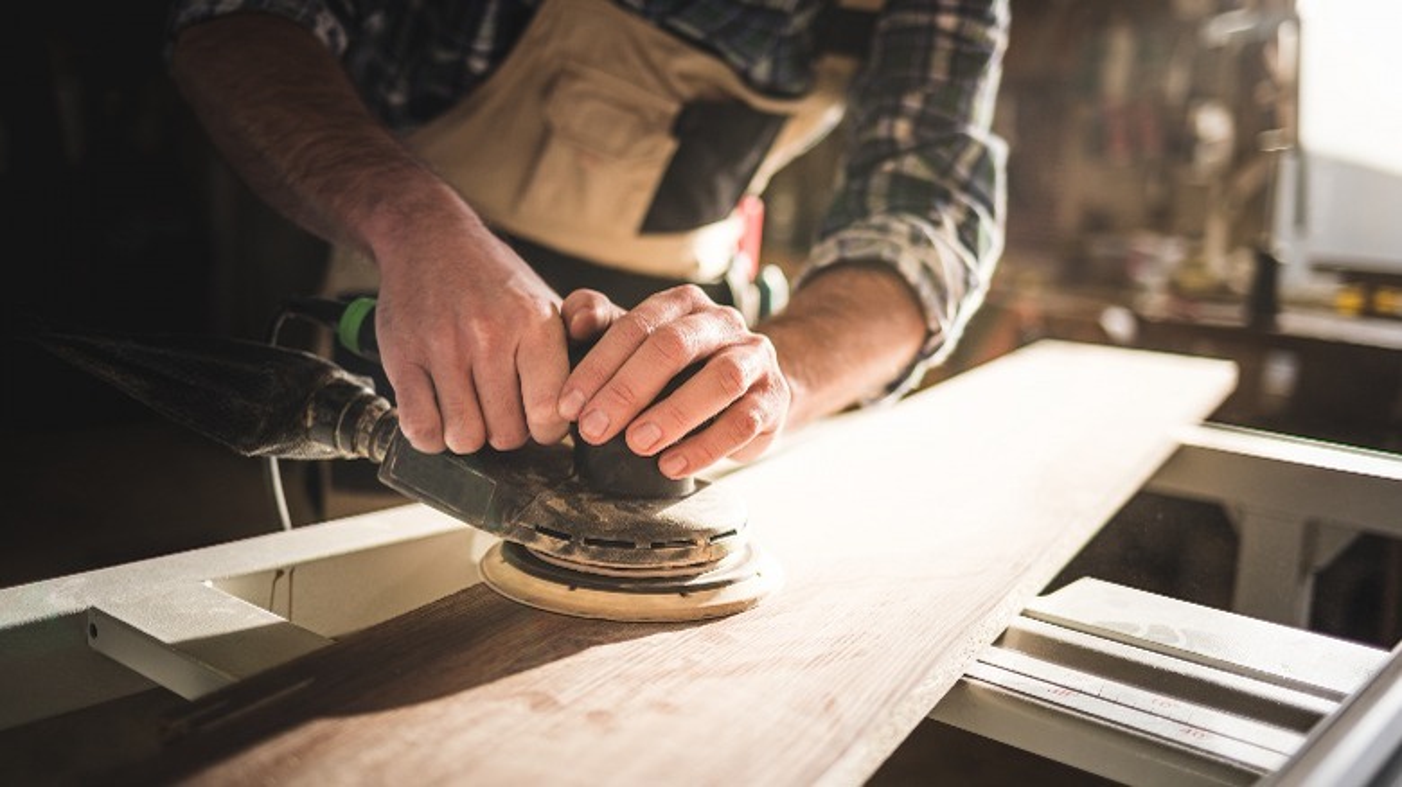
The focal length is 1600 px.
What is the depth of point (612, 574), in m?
0.81
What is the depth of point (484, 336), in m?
0.80
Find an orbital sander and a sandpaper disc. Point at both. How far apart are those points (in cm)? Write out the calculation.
Orbital sander: pixel (513, 498), depth: about 81.8 cm
Sandpaper disc: pixel (630, 592), depth: about 80.4 cm
Offset in the image plane: about 7.6 cm
Depth offset = 81.8 - 80.4 = 1.4 cm
Straight-line distance = sqrt(offset in the image plane^2 + depth offset^2) = sqrt(7.6^2 + 1.4^2) = 7.7 cm
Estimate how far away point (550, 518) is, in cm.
81.4
